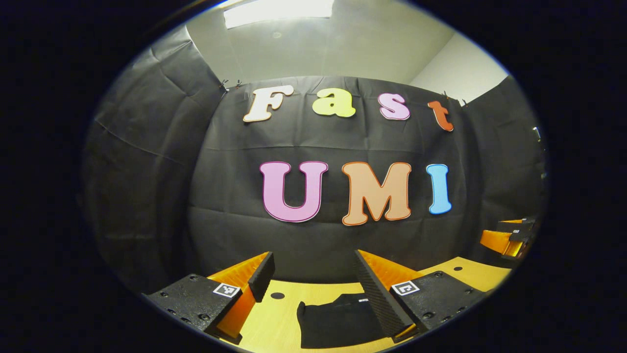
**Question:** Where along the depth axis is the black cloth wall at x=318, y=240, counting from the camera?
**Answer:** 59.6 centimetres

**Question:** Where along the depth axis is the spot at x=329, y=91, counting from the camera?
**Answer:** 77.0 centimetres

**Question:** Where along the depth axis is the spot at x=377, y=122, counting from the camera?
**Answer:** 69.2 centimetres

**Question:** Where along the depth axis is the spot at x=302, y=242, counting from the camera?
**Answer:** 59.9 centimetres

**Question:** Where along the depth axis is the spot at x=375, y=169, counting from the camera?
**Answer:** 62.9 centimetres

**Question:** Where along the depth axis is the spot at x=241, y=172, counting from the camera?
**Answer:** 70.9 centimetres

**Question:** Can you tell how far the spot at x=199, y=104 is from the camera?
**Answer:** 63.3 centimetres

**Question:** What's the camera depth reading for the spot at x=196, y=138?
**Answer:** 67.8 centimetres

